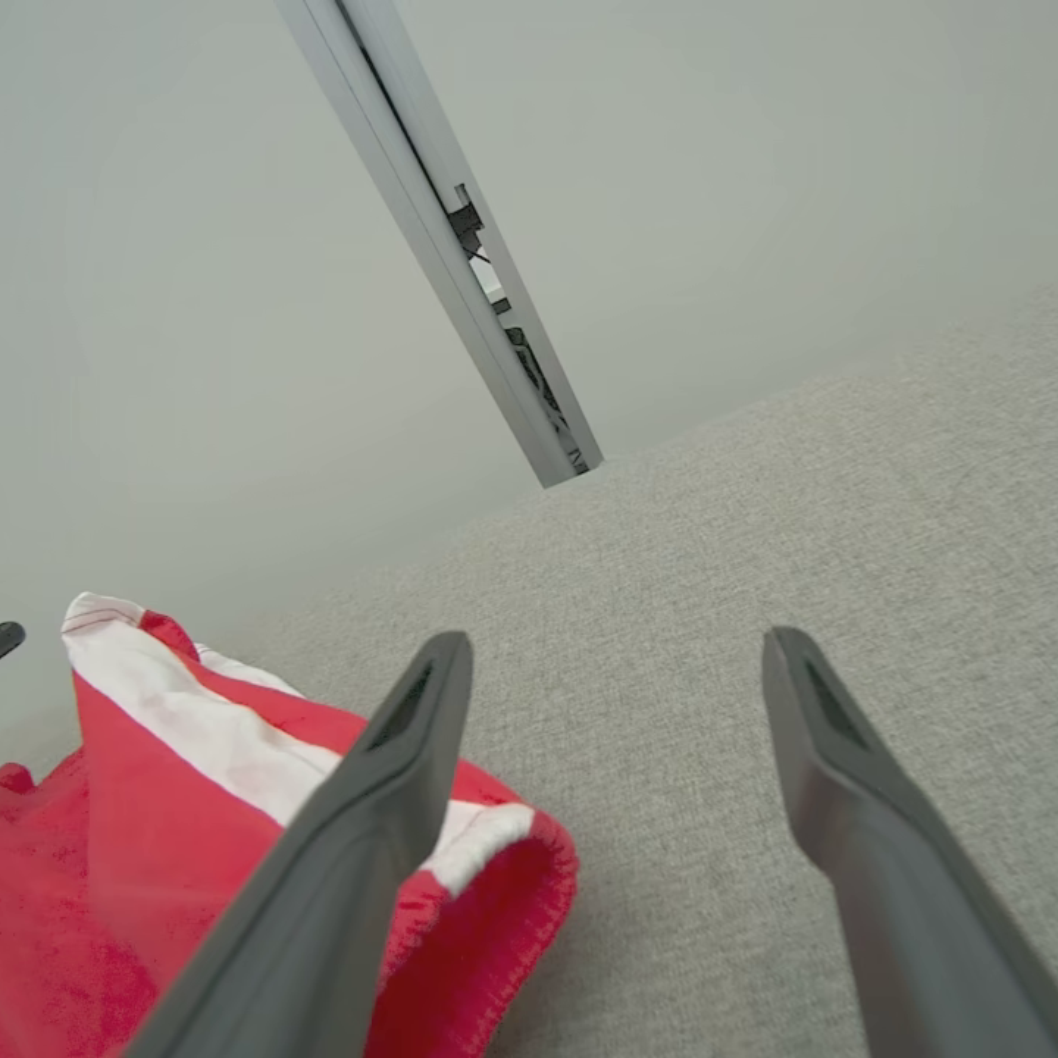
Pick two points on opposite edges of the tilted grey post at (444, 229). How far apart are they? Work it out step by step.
Actual span ≈ 6.7 cm
Edges: (410, 248), (487, 207)
Span in pixels = √((487 − 410)² + (248 − 207)²) = 87 px
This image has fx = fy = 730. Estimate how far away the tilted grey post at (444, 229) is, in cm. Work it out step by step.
Depth = focal length × actual span / span in pixels = 730 × 6.7 / 87 = 56.2 cm
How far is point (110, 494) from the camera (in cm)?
65.3
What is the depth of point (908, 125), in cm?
52.7
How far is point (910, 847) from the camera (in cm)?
7.5
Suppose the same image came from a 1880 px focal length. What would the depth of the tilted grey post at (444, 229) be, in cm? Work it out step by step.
Depth = focal length × actual span / span in pixels = 1880 × 6.7 / 87 = 144.8 cm
